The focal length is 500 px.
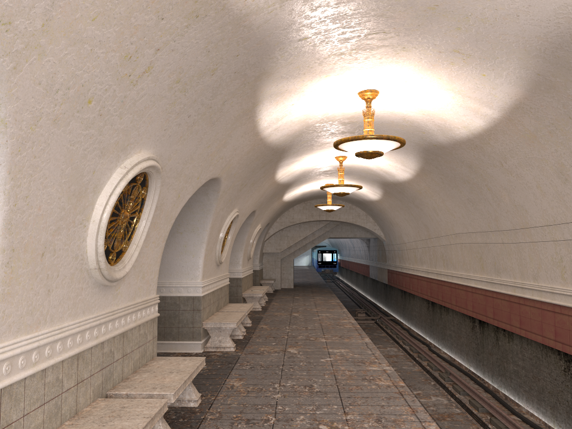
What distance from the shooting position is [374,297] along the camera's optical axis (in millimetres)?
26513

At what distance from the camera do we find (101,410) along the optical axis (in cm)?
392

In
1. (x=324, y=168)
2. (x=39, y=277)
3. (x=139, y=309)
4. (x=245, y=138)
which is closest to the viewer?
(x=39, y=277)

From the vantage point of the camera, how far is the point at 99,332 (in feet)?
14.1

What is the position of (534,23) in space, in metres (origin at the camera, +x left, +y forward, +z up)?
(-2.22, 4.44, 1.71)

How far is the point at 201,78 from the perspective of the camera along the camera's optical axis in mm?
4312

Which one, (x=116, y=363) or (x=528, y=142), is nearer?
(x=116, y=363)

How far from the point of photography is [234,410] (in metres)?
5.51

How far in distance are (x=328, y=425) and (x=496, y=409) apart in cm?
445

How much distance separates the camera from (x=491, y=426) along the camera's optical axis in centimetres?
791

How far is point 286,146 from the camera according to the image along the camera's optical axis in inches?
359

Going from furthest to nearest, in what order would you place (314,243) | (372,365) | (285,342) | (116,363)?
(314,243) > (285,342) > (372,365) > (116,363)

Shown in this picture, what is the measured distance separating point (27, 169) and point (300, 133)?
6.19 metres

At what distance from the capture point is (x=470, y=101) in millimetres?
6549

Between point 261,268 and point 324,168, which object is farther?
point 261,268

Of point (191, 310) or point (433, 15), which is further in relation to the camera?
point (191, 310)

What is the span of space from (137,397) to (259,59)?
333 centimetres

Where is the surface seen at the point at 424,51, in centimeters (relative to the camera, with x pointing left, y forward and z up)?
(-155, 554, 182)

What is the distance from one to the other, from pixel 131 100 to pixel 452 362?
37.0 feet

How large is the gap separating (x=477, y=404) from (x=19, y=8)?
357 inches

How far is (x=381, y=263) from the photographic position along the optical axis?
2328cm

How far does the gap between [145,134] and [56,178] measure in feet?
3.70

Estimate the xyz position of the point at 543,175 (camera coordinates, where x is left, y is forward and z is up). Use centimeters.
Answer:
(-354, 681, 53)
